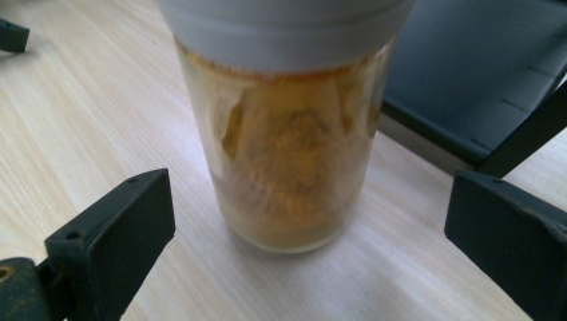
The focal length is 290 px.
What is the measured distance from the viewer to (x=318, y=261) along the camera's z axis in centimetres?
10.7

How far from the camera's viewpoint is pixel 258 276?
4.08 inches

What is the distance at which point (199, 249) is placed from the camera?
11.0cm

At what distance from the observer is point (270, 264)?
0.11 metres

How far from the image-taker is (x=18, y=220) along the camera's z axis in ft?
0.39

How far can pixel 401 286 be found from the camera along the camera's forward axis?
102 millimetres

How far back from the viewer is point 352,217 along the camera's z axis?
0.11m

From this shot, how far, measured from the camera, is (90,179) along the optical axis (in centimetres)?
12.8

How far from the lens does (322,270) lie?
10.5cm

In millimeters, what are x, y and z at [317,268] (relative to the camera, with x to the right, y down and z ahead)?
(13, 39, 105)
